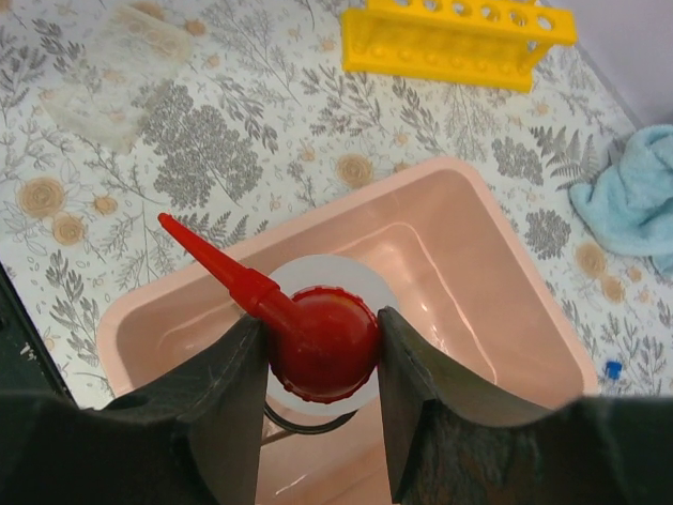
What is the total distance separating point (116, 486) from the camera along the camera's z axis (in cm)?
4.5

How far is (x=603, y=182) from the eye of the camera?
0.537 meters

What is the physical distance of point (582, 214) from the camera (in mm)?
533

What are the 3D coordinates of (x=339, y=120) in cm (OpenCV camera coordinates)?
(0.3, -14.4, 50.8)

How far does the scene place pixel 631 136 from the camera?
1.768ft

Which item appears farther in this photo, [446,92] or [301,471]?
[446,92]

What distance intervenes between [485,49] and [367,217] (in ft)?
0.928

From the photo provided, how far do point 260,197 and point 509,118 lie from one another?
0.317m

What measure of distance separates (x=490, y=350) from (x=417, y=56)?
33.8cm

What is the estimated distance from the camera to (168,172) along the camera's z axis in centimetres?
45.2

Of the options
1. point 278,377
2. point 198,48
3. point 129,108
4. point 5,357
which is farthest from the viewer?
point 198,48

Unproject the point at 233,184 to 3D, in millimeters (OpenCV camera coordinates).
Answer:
(-103, -68, 462)

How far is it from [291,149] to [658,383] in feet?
1.550

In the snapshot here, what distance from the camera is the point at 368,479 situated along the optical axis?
41.6cm

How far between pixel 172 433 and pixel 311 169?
0.445m

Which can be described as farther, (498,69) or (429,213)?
(498,69)

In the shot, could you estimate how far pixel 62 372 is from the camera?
1.264 ft

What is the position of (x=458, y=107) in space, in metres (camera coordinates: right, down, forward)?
(0.142, -0.170, 0.547)

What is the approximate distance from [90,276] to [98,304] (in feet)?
0.089

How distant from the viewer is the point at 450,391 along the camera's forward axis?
0.079 metres

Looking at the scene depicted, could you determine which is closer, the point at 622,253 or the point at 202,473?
the point at 202,473

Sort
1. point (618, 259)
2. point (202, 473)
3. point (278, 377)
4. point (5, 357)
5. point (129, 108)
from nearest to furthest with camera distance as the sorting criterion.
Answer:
point (202, 473), point (278, 377), point (5, 357), point (129, 108), point (618, 259)

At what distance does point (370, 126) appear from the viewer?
514 millimetres
